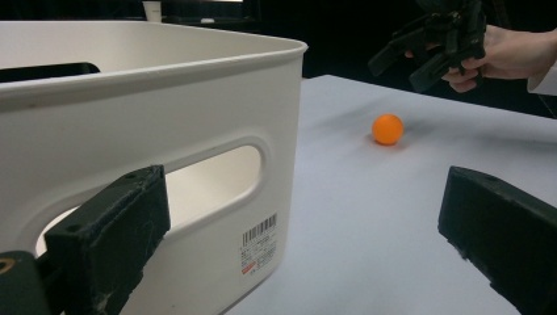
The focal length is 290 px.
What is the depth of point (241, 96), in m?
0.125
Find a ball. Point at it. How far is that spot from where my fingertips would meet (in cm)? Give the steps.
Where the fingertips would meet: at (304, 173), depth ≈ 11.2 cm
Ball: at (386, 130), depth ≈ 37.2 cm
Ahead = object depth - fingertip depth = 37.2 - 11.2 = 26.0 cm
Right of the fingertips ≈ 13.3 cm
Down from the fingertips ≈ -4.1 cm
Straight-line distance = √(ahead² + right² + down²) = √(26.0² + 13.3² + (-4.1)²) = 29.5 cm
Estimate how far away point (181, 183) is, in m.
0.287
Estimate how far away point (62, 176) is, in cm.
8.5
